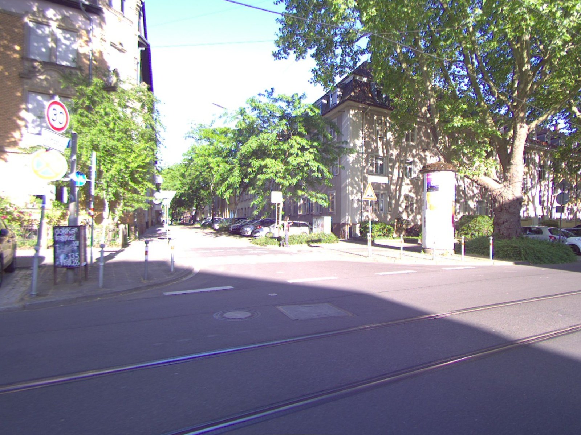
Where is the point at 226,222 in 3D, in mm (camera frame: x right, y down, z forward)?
(-7074, 541, 39573)

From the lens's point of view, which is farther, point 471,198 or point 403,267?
point 471,198

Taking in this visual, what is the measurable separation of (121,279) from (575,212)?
182 ft

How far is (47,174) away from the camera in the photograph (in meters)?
7.20

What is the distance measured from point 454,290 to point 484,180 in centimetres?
1273

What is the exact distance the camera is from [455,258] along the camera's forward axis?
13775 mm

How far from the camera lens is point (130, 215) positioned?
2106 centimetres

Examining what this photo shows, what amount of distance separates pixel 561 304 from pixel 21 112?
22.3 m

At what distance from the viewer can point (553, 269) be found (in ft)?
37.3

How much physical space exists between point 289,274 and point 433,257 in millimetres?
6937

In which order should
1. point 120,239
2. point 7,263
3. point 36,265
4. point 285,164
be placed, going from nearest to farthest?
point 7,263 < point 36,265 < point 120,239 < point 285,164

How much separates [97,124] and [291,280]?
1168 centimetres

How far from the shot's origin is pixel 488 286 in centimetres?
842

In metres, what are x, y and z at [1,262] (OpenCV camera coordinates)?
(-6.72, 1.00, 8.49)

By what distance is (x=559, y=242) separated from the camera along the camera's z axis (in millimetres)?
16343

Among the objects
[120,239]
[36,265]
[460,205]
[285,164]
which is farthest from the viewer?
[460,205]

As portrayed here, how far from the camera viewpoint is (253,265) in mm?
11163

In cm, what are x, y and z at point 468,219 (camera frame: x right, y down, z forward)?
(1567, 16, 3107)

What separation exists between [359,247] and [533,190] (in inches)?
1326

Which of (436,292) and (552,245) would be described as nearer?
(436,292)

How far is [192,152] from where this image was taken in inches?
1407

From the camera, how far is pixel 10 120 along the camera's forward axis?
17.5 metres

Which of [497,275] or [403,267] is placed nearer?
[497,275]
